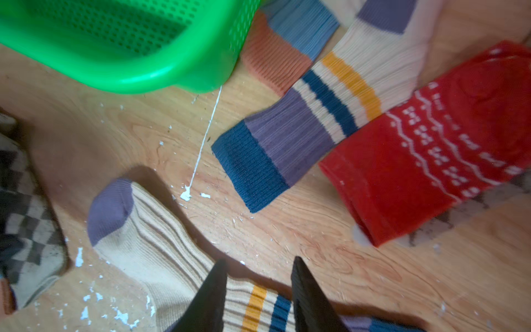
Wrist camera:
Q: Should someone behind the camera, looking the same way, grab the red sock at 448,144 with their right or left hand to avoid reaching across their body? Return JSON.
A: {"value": "right"}
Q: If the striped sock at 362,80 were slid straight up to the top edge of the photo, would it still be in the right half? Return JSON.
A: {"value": "yes"}
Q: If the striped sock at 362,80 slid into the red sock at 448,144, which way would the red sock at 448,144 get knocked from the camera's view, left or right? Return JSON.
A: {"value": "right"}
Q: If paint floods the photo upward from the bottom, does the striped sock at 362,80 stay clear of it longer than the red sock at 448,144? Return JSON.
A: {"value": "yes"}
